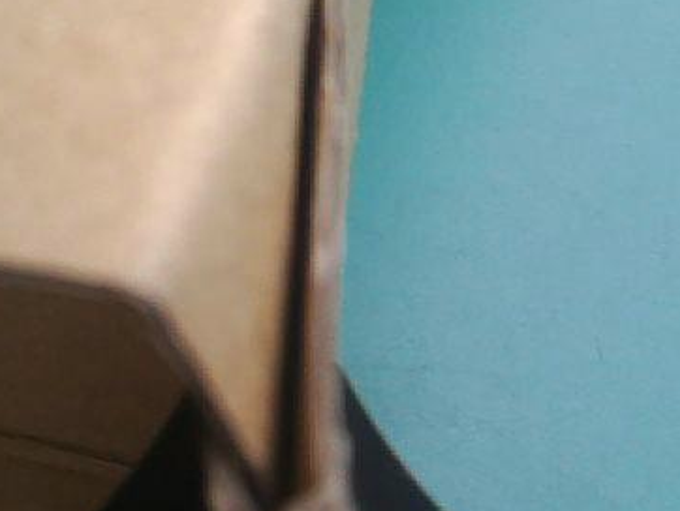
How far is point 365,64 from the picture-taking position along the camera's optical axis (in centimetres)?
31.9

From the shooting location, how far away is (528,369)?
0.28 meters

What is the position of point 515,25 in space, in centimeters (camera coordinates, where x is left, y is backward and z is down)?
(-6.1, -32.5, -8.0)

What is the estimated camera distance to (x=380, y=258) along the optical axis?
292 millimetres

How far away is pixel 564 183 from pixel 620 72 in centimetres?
4.7

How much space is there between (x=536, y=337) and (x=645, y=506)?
0.05 m

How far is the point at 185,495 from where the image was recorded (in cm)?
8.7

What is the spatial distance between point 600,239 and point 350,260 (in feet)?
0.25

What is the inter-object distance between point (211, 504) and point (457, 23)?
266 millimetres

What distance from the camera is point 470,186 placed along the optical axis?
11.86 inches

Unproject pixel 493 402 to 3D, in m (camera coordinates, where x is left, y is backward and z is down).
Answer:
(-0.043, -0.276, 0.042)

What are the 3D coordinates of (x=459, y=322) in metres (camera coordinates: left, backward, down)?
(-0.035, -0.284, 0.020)

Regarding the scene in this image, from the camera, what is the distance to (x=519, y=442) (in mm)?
272

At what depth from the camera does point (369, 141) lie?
0.31 m

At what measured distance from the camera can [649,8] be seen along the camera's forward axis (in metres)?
0.33

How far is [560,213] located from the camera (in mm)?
298

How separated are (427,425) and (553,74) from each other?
12.7cm

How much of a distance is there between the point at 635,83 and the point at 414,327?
4.47 inches
